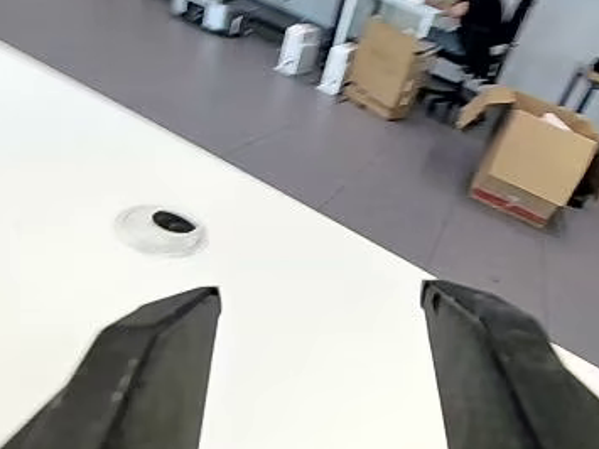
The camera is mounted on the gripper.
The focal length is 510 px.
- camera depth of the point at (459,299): 3.2 inches.
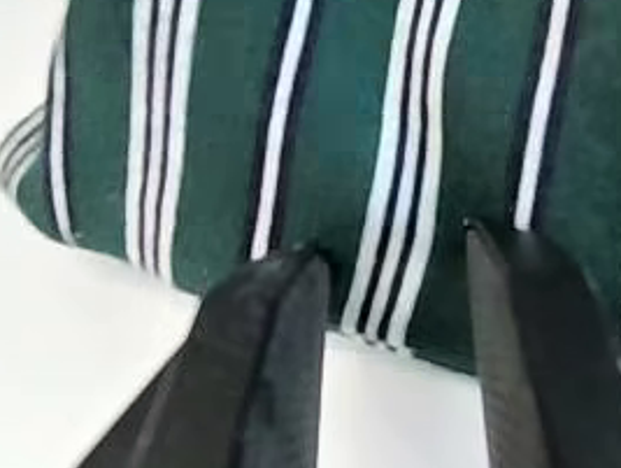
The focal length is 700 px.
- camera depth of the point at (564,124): 3.6 inches.
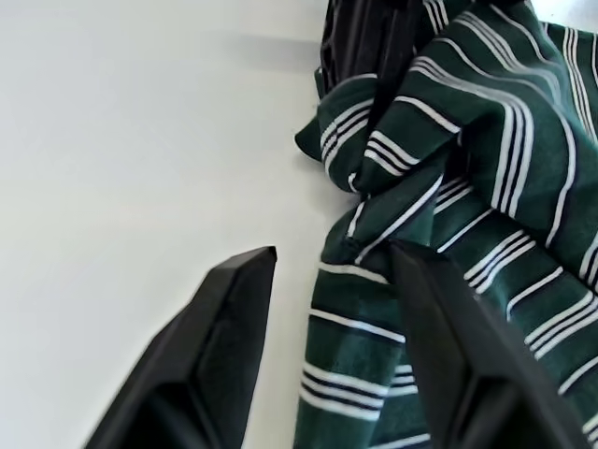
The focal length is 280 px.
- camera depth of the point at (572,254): 3.9 inches.
